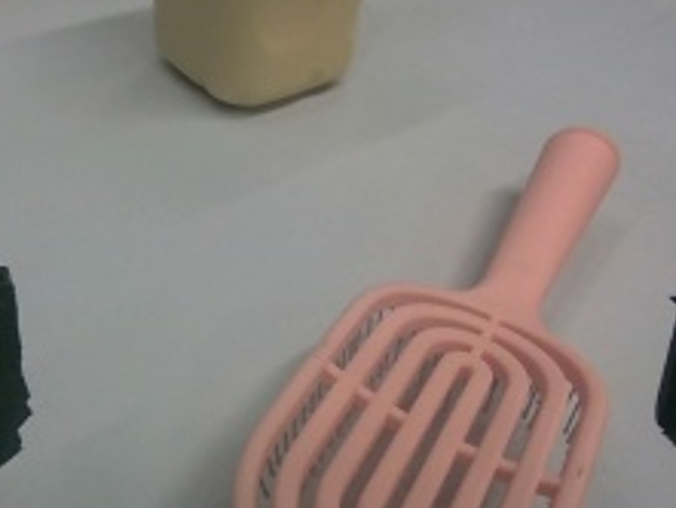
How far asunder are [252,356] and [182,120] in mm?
142

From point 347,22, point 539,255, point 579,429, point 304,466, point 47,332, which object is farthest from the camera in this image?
point 347,22

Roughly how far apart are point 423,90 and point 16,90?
0.205 m

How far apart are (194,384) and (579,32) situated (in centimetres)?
35.2

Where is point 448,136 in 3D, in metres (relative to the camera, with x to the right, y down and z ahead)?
(0.052, -0.057, 0.328)

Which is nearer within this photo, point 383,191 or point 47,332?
point 47,332

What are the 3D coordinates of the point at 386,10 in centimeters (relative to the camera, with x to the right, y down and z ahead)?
(3.0, -15.3, 42.7)

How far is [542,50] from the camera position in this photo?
410mm

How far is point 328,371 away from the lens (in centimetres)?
17.3

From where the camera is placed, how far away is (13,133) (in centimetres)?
28.6

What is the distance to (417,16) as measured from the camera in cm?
42.4

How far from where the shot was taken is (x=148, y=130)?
30.0 centimetres

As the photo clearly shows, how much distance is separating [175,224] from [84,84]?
0.385 feet

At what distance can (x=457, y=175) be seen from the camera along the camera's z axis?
305 millimetres

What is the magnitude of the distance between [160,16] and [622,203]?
0.231 metres

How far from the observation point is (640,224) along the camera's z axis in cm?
29.6

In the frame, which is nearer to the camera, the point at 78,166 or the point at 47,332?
the point at 47,332

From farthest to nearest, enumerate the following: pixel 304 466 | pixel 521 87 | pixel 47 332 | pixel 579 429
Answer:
pixel 521 87 > pixel 47 332 > pixel 579 429 > pixel 304 466

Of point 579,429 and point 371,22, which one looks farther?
point 371,22

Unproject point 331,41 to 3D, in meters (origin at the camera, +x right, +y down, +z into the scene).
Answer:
(-0.004, -0.101, 0.320)

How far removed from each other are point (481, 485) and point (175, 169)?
0.605 feet

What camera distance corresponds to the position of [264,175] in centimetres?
28.6

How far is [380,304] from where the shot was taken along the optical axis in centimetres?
19.7
